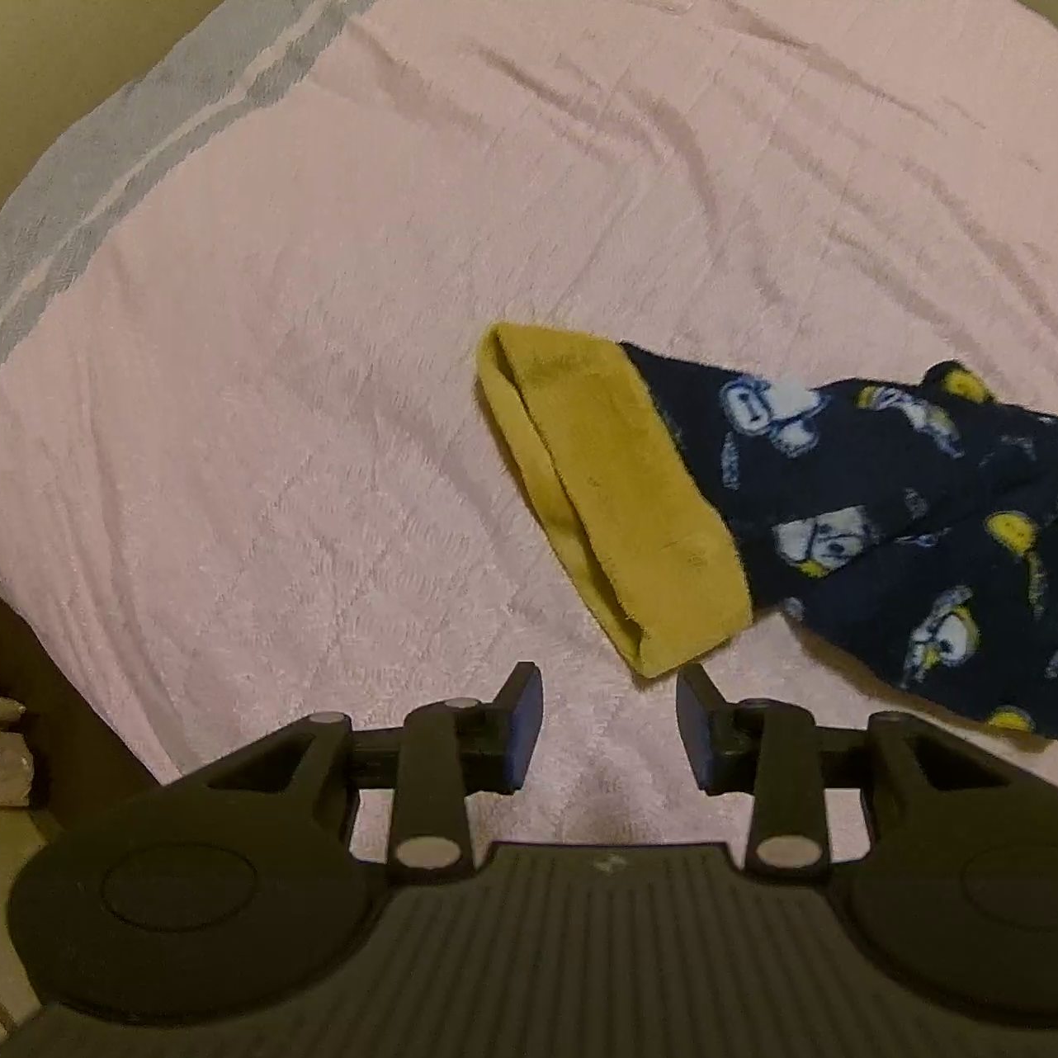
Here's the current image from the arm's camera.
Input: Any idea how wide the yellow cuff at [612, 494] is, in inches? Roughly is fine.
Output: 3 in or so.
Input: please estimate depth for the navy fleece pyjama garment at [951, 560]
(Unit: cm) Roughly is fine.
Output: 26 cm or so.
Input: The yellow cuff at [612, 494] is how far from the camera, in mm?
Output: I'd say 274 mm.
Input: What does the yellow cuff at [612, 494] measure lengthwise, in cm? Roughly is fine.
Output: I make the yellow cuff at [612, 494] about 18 cm.
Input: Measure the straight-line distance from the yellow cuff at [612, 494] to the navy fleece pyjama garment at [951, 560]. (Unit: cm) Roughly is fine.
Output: It's about 17 cm.
